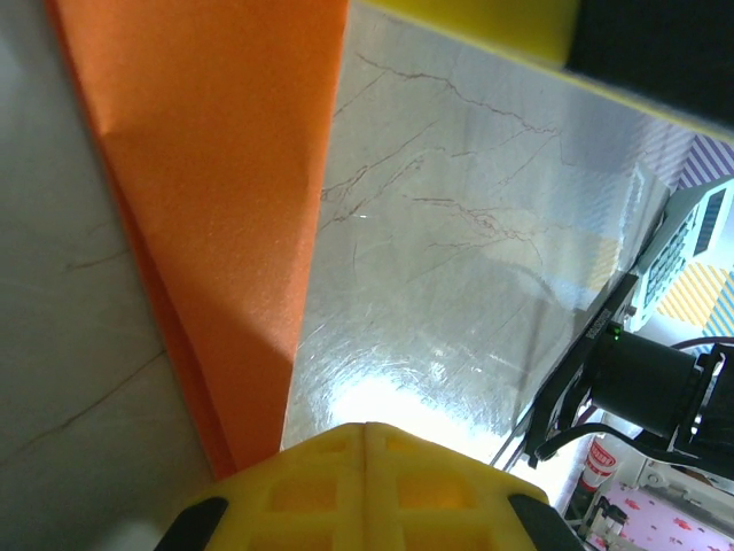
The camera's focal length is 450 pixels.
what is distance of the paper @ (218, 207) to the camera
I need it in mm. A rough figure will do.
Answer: 59
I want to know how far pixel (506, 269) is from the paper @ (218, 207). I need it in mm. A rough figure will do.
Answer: 118
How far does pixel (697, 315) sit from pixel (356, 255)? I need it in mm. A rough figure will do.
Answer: 651
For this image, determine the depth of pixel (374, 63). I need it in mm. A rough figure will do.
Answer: 73
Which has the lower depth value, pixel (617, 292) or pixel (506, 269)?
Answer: pixel (506, 269)
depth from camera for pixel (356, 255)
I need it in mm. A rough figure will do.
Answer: 87
